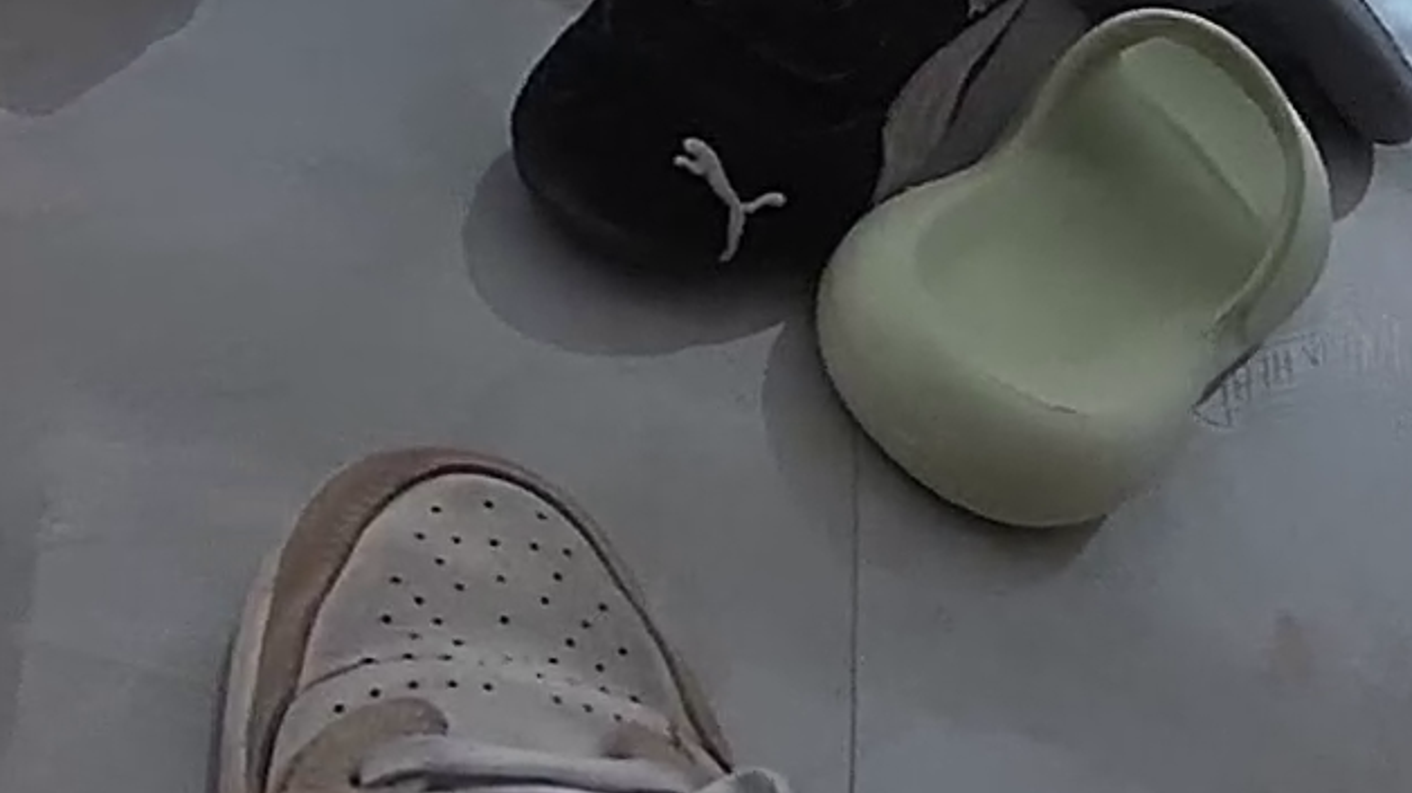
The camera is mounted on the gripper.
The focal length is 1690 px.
<question>Flicking between left and right images of a stereo camera here, which would appear to jump less: the tan sneaker seen at <455, 699> or the pale green slide seen at <1028, 324>?</question>
<answer>the pale green slide</answer>
<question>If a depth image from this camera shows near things brighter, would the pale green slide seen at <1028, 324> appear brighter than the tan sneaker seen at <455, 699>?</question>
<answer>no</answer>
<question>Which way, right or left, should the view swing so the shot moves off the tan sneaker seen at <455, 699> and onto the black sneaker seen at <779, 61>?</question>
<answer>right</answer>
<question>When pixel columns are numbered from the right, which object has the smaller column index, the pale green slide seen at <1028, 324> or the tan sneaker seen at <455, 699>?</question>
<answer>the pale green slide</answer>
<question>If the arm picks up the black sneaker seen at <779, 61> and sets it down on the pale green slide seen at <1028, 324>, is its sideways motion in the image leftward?</question>
<answer>no</answer>
